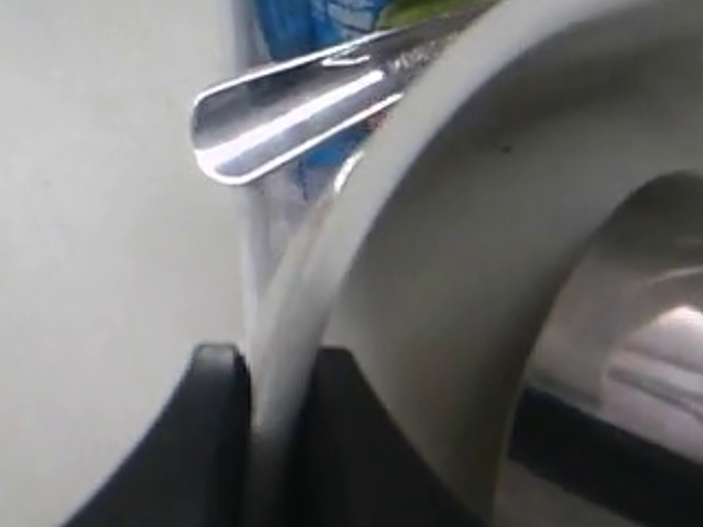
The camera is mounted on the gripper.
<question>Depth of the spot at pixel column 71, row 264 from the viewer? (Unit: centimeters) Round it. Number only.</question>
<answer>29</answer>
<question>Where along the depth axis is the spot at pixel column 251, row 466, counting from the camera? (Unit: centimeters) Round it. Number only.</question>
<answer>10</answer>
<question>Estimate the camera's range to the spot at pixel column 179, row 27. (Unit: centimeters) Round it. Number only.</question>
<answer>29</answer>
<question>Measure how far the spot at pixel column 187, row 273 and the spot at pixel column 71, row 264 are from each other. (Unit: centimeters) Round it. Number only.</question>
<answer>3</answer>
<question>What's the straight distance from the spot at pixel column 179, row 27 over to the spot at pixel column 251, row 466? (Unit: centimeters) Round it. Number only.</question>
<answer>21</answer>
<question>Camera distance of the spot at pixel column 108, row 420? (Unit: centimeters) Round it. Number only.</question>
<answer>29</answer>
